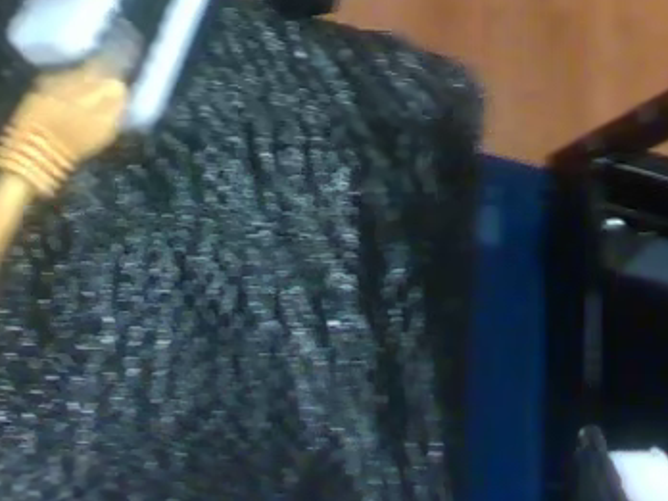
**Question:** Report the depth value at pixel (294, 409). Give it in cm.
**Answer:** 56.4

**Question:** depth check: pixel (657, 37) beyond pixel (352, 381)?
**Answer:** yes

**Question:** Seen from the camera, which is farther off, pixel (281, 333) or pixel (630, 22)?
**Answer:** pixel (630, 22)

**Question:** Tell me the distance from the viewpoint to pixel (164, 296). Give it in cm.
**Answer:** 54.3

